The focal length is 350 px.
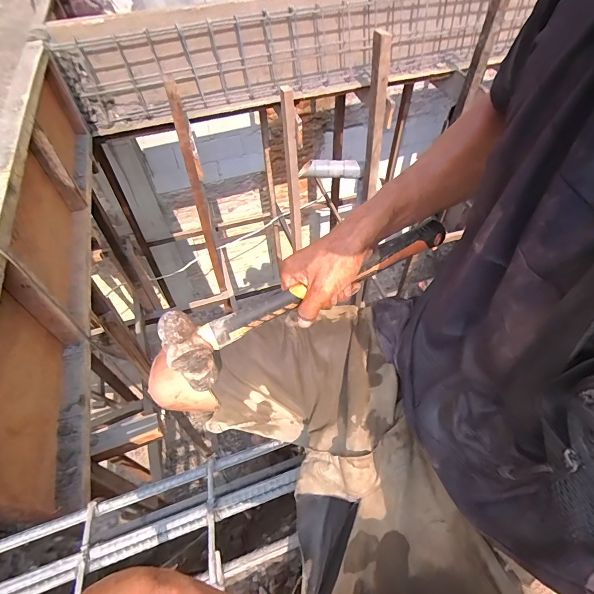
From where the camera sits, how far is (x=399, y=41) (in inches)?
74.66

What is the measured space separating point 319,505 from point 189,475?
0.616 ft

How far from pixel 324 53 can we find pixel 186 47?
2.282 feet

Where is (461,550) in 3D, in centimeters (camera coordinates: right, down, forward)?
(13.8, 21.2, 29.4)

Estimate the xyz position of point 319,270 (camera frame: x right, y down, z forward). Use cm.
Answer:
(2.4, -2.9, 37.8)

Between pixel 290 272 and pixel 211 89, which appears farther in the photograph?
pixel 211 89

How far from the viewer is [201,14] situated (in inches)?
61.07

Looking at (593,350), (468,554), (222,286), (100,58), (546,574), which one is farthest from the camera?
(222,286)

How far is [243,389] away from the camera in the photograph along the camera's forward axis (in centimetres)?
46.6

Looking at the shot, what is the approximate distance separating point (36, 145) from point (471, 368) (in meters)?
1.290

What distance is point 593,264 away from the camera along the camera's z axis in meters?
0.172

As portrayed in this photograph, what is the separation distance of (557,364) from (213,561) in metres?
0.427

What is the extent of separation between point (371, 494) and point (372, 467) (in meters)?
0.024

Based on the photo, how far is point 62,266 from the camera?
1059 mm

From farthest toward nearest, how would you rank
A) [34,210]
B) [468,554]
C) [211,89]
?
[211,89], [34,210], [468,554]

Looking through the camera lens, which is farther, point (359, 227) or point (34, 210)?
point (34, 210)

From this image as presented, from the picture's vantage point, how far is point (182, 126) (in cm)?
157.7

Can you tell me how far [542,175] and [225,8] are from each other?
1.948 m

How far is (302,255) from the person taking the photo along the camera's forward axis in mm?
392

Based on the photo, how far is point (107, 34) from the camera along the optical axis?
150.7 centimetres

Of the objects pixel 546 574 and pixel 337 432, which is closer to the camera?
pixel 546 574

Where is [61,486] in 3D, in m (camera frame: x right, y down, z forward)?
(-0.499, 0.402, 0.744)

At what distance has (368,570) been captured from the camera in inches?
12.13
